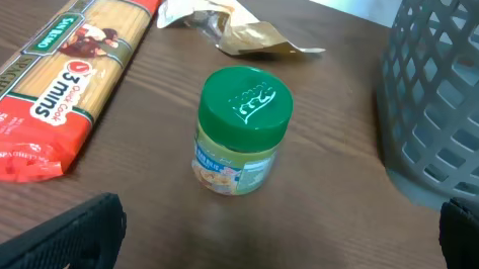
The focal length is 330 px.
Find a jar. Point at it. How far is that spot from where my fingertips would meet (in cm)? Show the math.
Where the fingertips would meet: pixel (278, 213), depth ≈ 9.5 cm
Jar: pixel (244, 127), depth ≈ 20.9 cm
Forward = object depth − fingertip depth = 20.9 − 9.5 = 11.4 cm
Right of the fingertips ≈ -2.3 cm
Down from the fingertips ≈ -1.5 cm
Total distance = √(forward² + right² + down²) = √(11.4² + (-2.3)² + (-1.5)²) = 11.7 cm
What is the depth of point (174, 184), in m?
0.259
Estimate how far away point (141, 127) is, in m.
0.291
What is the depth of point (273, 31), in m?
0.378
